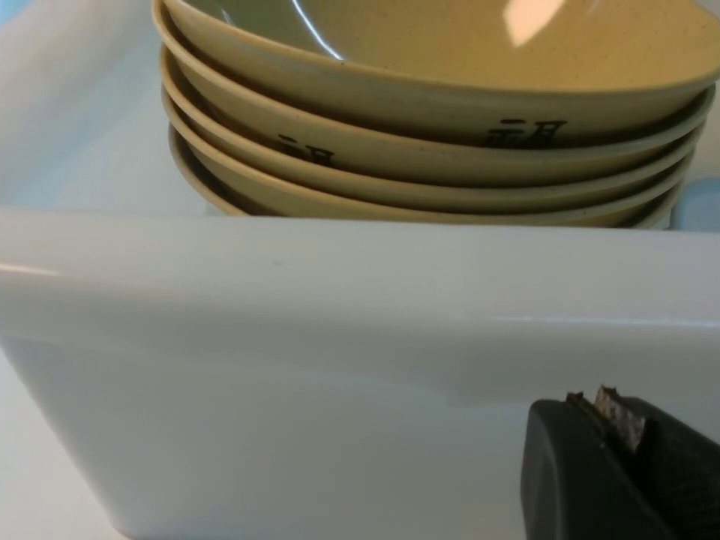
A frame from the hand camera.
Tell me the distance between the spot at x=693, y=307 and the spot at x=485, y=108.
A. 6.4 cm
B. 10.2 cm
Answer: B
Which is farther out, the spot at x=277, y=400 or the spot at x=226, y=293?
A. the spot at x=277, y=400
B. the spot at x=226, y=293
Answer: A
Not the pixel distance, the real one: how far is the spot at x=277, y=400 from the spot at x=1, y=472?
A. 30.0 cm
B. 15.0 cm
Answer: B
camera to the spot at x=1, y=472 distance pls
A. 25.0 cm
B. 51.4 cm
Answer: A
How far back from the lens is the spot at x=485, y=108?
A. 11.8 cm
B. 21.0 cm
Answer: B
